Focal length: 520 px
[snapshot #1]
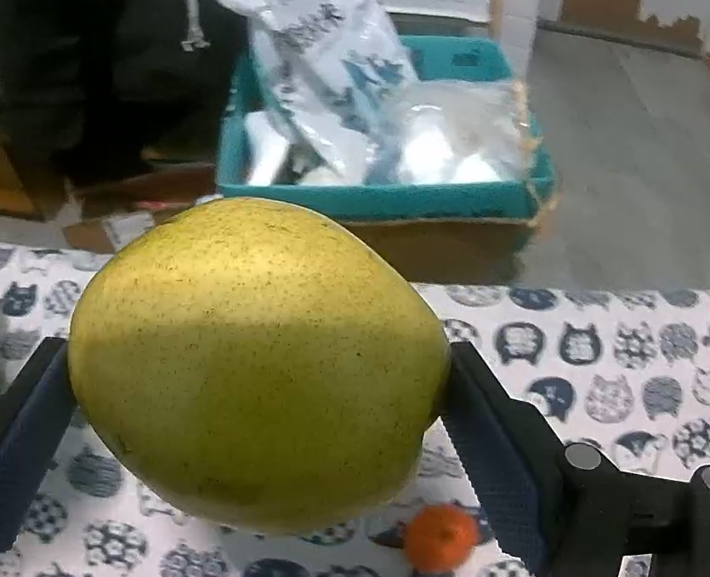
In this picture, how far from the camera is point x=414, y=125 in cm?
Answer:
It's roughly 53 centimeters from the lens.
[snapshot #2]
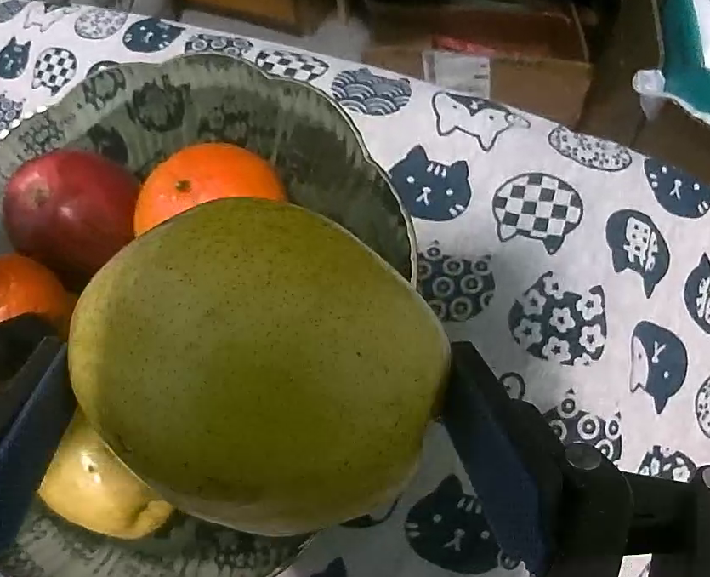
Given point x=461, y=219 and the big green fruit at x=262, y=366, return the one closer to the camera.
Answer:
Closer: the big green fruit at x=262, y=366
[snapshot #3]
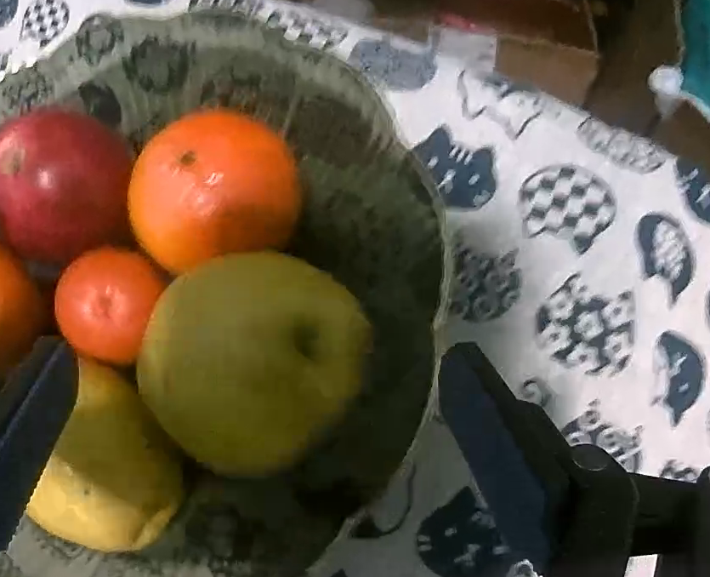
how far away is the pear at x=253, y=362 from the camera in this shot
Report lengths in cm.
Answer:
About 13 centimeters from the camera.
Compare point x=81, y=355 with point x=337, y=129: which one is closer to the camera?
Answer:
Point x=81, y=355, by the look of it.
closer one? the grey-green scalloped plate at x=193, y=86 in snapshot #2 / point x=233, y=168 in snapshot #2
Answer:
It's point x=233, y=168 in snapshot #2.
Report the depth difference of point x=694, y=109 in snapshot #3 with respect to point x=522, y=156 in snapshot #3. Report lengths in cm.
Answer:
Around 9 centimeters deeper.
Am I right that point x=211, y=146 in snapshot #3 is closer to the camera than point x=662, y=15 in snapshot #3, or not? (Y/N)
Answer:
Y
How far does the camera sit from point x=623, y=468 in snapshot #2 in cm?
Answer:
That's 18 centimeters.
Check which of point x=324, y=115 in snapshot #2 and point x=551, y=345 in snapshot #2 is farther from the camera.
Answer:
point x=324, y=115 in snapshot #2
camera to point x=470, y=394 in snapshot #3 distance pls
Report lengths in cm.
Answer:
Roughly 10 centimeters.
